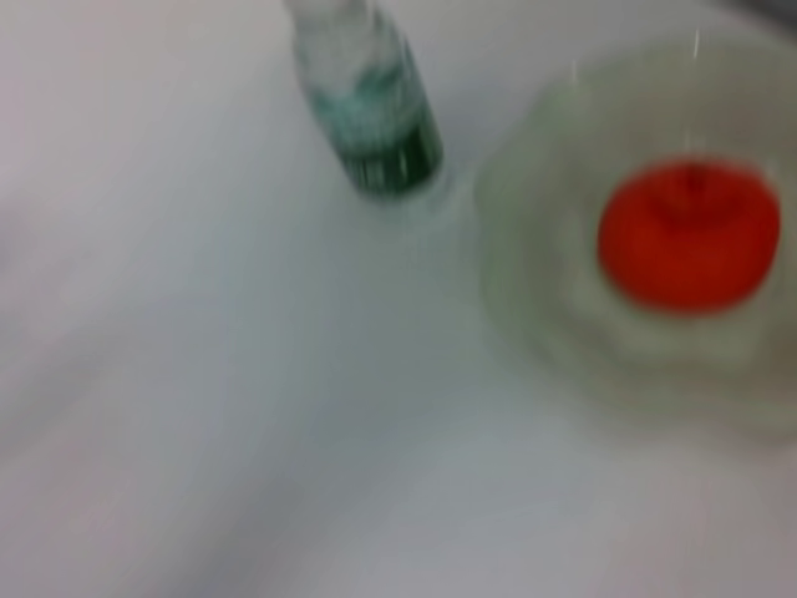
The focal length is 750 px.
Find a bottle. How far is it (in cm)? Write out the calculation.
Location: (355, 65)
Edge pixels: (312, 110), (418, 72)
Size in pixels = √((418 − 312)² + (110 − 72)²) = 113 px
Actual size ≈ 5.7 cm
Depth = focal length × actual size ÷ size in pixels = 750 × 5.7 ÷ 113 = 37.8 cm
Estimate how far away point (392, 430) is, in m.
0.41
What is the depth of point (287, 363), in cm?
44.6
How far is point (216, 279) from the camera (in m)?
0.48
